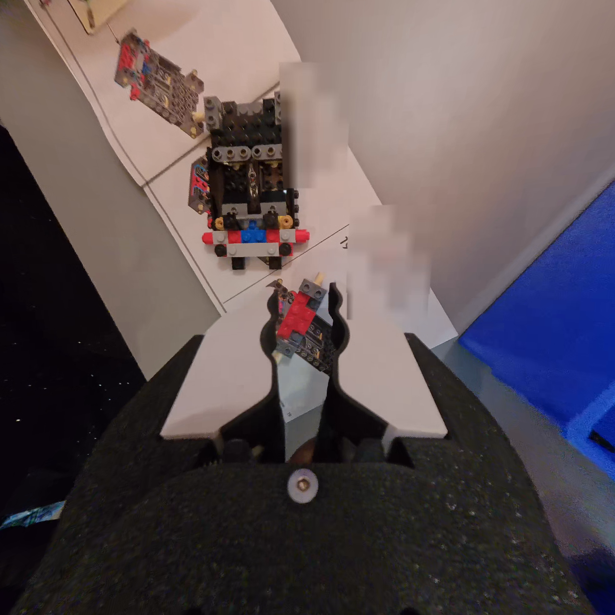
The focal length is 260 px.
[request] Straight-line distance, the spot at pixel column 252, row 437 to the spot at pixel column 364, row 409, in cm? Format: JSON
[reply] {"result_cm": 3}
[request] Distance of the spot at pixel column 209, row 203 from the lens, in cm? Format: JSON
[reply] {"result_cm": 17}
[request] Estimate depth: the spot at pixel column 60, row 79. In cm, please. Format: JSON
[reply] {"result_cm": 17}
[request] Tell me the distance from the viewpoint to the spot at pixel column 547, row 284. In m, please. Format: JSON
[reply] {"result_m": 0.12}
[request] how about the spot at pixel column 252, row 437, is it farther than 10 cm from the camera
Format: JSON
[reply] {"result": false}
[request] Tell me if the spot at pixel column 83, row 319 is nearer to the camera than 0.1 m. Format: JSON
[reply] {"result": false}
